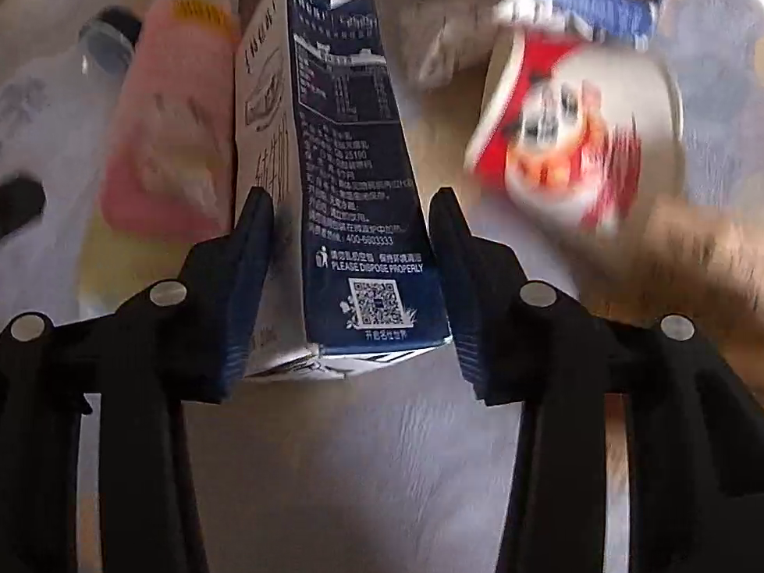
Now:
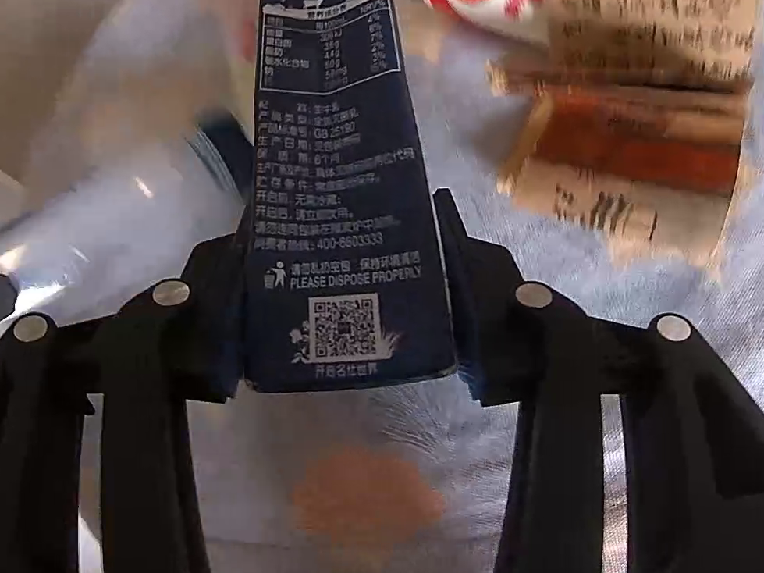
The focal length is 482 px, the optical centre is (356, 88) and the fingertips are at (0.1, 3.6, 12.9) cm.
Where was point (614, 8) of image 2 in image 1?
[723, 266]
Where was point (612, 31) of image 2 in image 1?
[708, 288]
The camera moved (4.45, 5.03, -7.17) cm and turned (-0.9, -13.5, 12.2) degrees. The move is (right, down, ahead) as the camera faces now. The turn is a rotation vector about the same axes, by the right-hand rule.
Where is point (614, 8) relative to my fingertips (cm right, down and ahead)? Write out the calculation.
Same point in image 1: (723, 266)
Lens distortion: too large to triangulate
Depth ≈ 14.3 cm
Right of the camera ≈ 8.6 cm
Down from the camera ≈ -2.7 cm
Offset = (right, down, depth) - fingertips = (8.6, -2.7, 14.3) - (0.1, 3.6, 12.9) = (8.5, -6.3, 1.4) cm
Between the fingers? no
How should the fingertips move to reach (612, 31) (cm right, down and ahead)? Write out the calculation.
Same point in image 1: (708, 288)
Lens distortion: too large to triangulate
Depth ≈ 14.6 cm
Right of the camera ≈ 8.7 cm
Down from the camera ≈ -1.9 cm
Offset = (right, down, depth) - fingertips = (8.7, -1.9, 14.6) - (0.1, 3.6, 12.9) = (8.6, -5.5, 1.7) cm
Between the fingers? no
